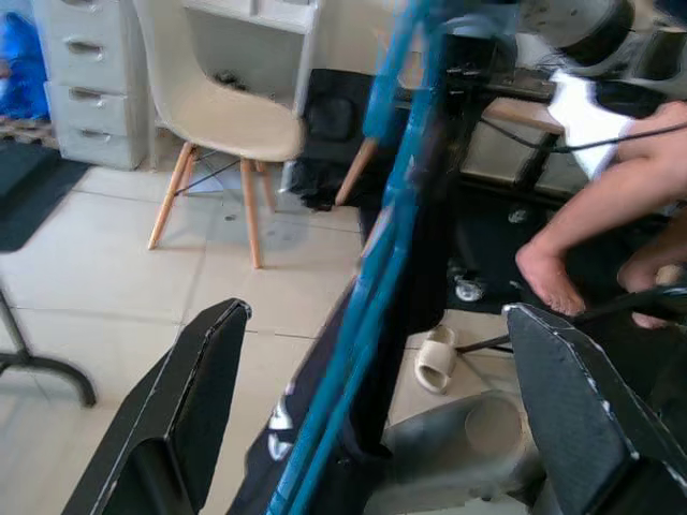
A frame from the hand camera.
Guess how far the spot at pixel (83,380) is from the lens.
88.4 cm.
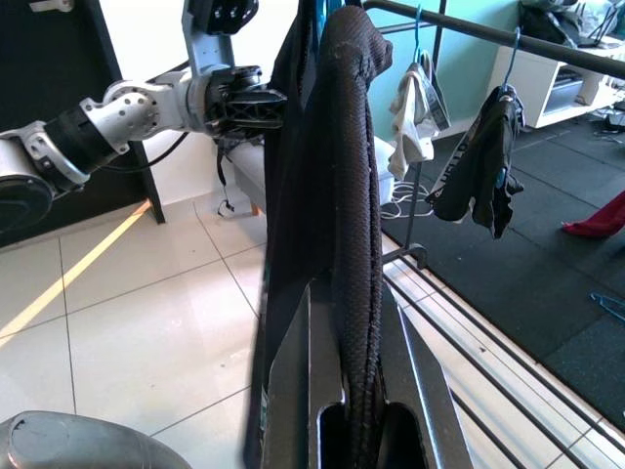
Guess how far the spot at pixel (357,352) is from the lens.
6.8 cm.
